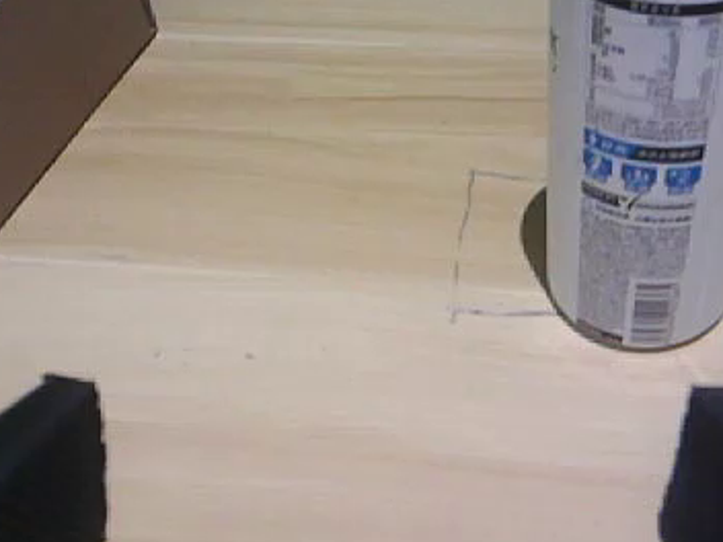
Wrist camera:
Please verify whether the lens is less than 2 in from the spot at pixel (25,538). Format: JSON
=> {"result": false}
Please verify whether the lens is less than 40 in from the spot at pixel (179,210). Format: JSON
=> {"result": true}
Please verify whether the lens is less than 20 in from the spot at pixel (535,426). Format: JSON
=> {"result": true}
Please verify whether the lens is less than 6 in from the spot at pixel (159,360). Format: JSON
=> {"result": false}
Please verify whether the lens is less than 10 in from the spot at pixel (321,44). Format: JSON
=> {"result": false}
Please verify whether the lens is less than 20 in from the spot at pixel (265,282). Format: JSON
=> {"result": true}
